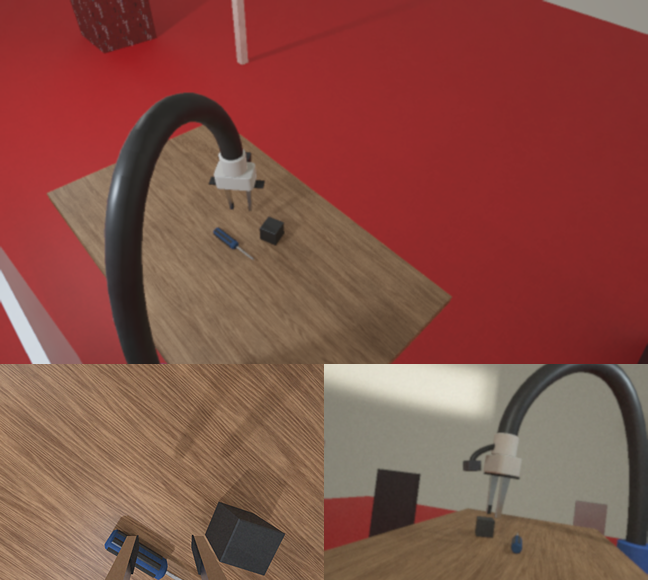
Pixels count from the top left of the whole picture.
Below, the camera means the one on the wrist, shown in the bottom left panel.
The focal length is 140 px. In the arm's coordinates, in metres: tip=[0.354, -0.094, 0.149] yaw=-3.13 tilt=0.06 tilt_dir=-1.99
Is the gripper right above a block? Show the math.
Block: pixel (242, 539)
Going straight down, the gripper lands at: (163, 506)
Error right in the picture ≈ 0.070 m
Error up in the picture ≈ -0.014 m
Picture right, in the arm's axes = (cos(yaw), sin(yaw)) = (cos(-3.13), sin(-3.13)) = (-1.000, -0.012)
Picture up, in the arm's axes = (-sin(yaw), cos(yaw)) = (0.012, -1.000)
Move = error right × picture right + error up × picture up = 0.070 × (-1.000, -0.012) + (-0.014) × (0.012, -1.000) = (-0.070, 0.013) m
New position = tip + move = (0.354, -0.094) + (-0.070, 0.013) = (0.284, -0.081) m
Length of the move = √((-0.070)² + 0.013²) = 0.071 m
Lined up (within 0.02 m)? 0.071 ≥ 0.02, so no
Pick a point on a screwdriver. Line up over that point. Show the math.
Screwdriver: pixel (147, 560)
Going straight down, the gripper lands at: (163, 506)
Error right in the picture ≈ -0.019 m
Error up in the picture ≈ -0.054 m
Picture right, in the arm's axes = (cos(yaw), sin(yaw)) = (cos(-3.13), sin(-3.13)) = (-1.000, -0.012)
Picture up, in the arm's axes = (-sin(yaw), cos(yaw)) = (0.012, -1.000)
Move = error right × picture right + error up × picture up = -0.019 × (-1.000, -0.012) + (-0.054) × (0.012, -1.000) = (0.018, 0.054) m
New position = tip + move = (0.354, -0.094) + (0.018, 0.054) = (0.372, -0.040) m
Length of the move = √(0.018² + 0.054²) = 0.057 m
Lined up before moving (within 0.02 m)? 0.057 ≥ 0.02, so no
